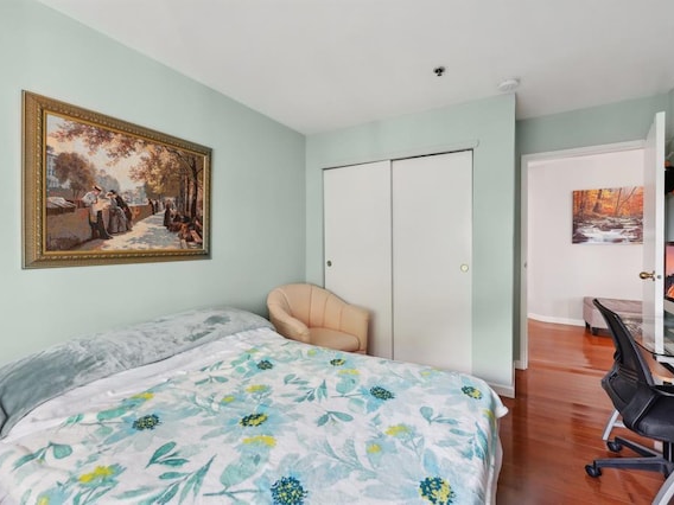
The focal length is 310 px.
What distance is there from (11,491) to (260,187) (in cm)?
232

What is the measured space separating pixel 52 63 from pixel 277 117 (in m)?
1.66

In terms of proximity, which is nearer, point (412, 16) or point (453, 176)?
point (412, 16)

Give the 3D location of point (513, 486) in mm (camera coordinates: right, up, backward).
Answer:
(924, -1228, -1606)

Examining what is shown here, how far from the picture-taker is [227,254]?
8.16 ft

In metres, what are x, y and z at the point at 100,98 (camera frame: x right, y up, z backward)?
(-1.35, 0.87, -1.73)

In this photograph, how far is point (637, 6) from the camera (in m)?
1.56

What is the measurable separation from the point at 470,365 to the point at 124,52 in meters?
3.40

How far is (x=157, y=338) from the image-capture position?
65.6 inches

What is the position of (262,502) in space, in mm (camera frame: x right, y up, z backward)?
(-192, -646, -789)

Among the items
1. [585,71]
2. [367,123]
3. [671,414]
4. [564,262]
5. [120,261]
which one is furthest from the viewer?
[564,262]

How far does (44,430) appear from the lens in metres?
1.08

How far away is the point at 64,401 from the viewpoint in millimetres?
1235

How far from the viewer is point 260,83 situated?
231 cm

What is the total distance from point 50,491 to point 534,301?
231 inches

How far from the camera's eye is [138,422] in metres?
1.13

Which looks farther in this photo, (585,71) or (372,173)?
(372,173)

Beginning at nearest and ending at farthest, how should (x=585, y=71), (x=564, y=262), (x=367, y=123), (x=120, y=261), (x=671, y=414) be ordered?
(x=671, y=414) < (x=120, y=261) < (x=585, y=71) < (x=367, y=123) < (x=564, y=262)

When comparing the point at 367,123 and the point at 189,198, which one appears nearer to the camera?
the point at 189,198

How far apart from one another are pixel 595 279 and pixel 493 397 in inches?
178

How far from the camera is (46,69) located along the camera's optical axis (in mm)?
1545

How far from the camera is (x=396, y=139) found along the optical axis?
9.62ft

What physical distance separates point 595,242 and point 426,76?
164 inches
